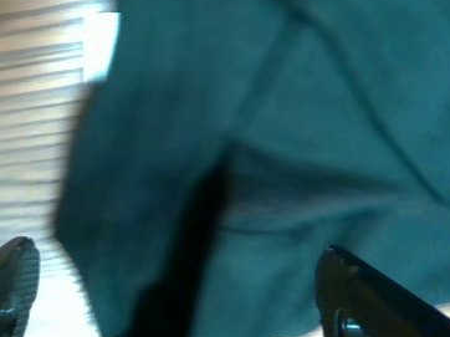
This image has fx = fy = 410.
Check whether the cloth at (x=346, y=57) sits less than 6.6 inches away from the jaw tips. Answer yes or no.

Yes.

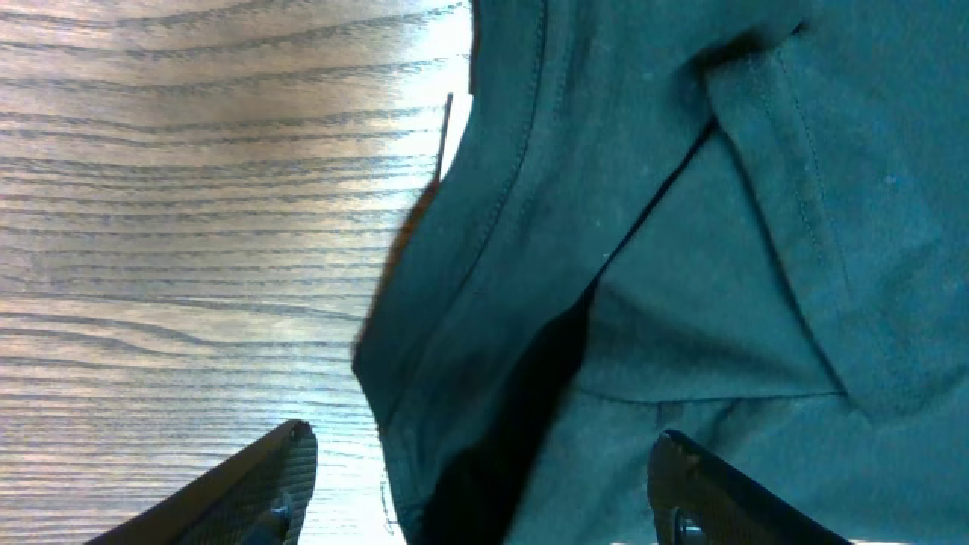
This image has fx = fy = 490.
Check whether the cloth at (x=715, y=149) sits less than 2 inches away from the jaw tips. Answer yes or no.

No.

